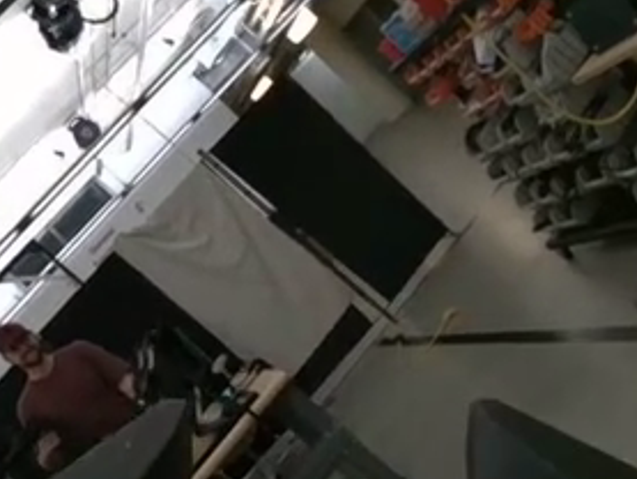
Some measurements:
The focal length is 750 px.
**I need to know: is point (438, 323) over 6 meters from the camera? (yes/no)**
no

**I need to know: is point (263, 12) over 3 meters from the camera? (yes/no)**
yes

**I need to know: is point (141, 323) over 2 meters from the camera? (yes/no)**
yes

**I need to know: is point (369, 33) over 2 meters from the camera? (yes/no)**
yes

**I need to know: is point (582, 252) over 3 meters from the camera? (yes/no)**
yes

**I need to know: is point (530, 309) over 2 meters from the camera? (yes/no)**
yes

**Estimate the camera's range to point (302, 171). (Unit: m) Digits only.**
4.70

